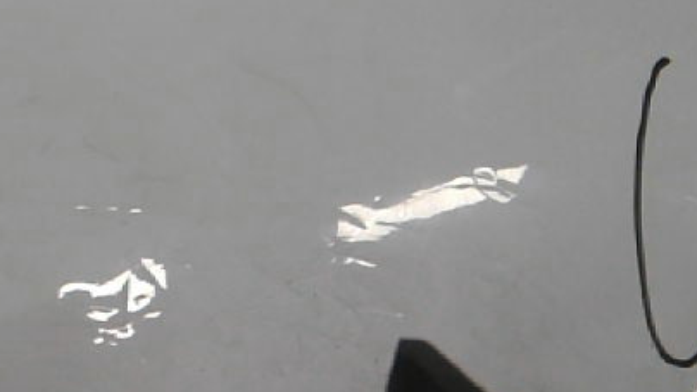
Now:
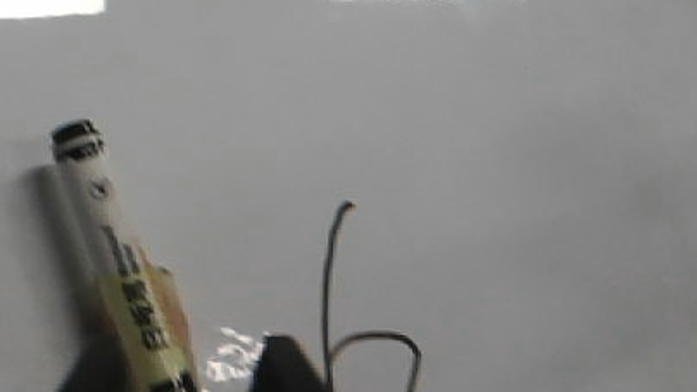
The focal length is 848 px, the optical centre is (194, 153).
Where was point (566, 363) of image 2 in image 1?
out of view
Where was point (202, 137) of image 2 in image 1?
out of view
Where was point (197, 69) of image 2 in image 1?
out of view
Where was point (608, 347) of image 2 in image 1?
out of view
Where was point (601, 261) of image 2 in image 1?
out of view
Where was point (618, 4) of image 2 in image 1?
out of view
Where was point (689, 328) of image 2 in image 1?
out of view
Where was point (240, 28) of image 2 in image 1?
out of view
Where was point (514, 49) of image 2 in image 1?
out of view
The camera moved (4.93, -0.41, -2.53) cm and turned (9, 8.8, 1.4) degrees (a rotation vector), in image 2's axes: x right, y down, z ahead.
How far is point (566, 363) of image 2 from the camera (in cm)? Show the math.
In image 1: out of view, so can't triangulate
Depth by eye: about 35.4 cm
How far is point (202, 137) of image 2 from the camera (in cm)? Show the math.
In image 1: out of view, so can't triangulate
Depth by eye: about 29.2 cm
